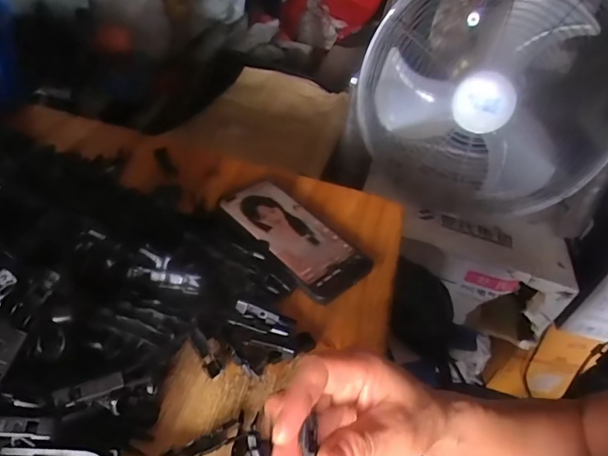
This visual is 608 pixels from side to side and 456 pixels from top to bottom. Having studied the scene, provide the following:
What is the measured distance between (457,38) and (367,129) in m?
0.224

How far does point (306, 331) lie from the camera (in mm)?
374

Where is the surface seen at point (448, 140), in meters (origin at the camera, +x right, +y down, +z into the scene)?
(0.256, -0.155, 0.808)

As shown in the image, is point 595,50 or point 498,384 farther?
point 498,384

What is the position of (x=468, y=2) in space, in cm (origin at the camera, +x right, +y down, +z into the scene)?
(25.7, -35.2, 71.9)

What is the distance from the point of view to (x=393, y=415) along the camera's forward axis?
24.3 centimetres

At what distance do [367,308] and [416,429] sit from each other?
170 millimetres

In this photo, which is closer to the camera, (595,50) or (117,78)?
(595,50)

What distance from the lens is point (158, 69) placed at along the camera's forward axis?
1324 mm

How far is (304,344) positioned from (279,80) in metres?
1.059

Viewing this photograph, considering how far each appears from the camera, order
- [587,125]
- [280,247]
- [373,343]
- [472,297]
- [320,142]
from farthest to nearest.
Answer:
[320,142]
[472,297]
[587,125]
[280,247]
[373,343]

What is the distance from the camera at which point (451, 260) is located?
848mm

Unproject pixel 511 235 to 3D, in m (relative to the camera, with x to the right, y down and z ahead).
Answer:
(0.399, 0.015, 0.875)

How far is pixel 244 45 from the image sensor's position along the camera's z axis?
6.903ft

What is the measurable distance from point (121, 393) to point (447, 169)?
28.23 inches

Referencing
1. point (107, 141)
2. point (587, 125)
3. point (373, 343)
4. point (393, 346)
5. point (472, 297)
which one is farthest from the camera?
point (472, 297)

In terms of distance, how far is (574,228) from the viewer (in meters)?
0.840

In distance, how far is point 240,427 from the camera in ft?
1.025

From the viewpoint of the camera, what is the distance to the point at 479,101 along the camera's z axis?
0.749 meters

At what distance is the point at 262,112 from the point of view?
114.1cm

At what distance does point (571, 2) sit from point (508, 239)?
1.322 ft

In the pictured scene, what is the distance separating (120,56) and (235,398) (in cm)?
103.6

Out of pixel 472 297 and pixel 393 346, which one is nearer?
pixel 393 346
